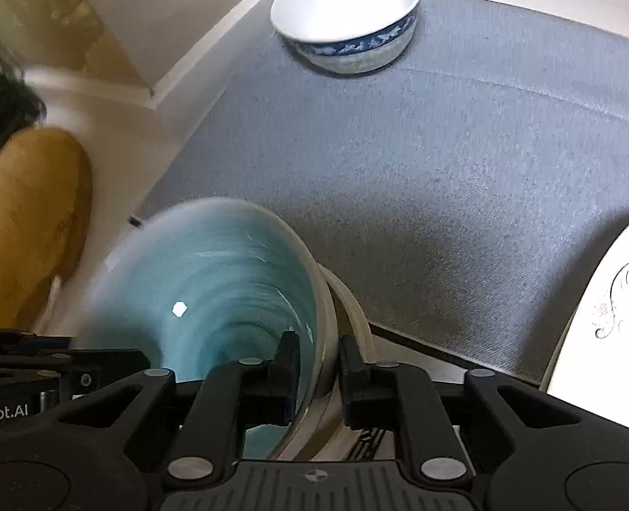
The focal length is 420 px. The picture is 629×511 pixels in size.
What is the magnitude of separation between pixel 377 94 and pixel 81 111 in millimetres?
316

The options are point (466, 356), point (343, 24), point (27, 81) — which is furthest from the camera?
point (27, 81)

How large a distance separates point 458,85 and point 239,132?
16.8 centimetres

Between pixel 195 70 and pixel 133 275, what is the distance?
234mm

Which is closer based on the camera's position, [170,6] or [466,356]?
[466,356]

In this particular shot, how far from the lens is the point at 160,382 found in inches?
3.38

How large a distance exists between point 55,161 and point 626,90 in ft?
1.65

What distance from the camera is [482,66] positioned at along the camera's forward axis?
282mm

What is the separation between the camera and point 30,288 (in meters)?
0.30

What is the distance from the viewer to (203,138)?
33.1cm

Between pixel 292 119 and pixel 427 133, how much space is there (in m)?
0.10

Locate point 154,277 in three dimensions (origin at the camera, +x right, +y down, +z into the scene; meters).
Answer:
(-0.069, 0.010, 0.177)

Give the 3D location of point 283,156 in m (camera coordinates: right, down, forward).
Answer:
(-0.021, -0.069, 0.292)

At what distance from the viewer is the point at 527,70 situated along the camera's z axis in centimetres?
27.0

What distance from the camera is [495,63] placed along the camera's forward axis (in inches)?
11.04

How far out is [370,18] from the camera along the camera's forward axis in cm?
32.1

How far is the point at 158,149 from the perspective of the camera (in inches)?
13.78

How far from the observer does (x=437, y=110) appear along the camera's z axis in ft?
0.90

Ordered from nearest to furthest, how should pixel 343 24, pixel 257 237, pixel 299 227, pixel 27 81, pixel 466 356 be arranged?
pixel 257 237 → pixel 466 356 → pixel 299 227 → pixel 343 24 → pixel 27 81

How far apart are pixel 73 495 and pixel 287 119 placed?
29.5 cm

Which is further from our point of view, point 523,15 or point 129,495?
point 523,15

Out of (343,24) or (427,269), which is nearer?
(427,269)

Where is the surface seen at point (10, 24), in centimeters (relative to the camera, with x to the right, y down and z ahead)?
(-33.0, -25.1, 33.1)
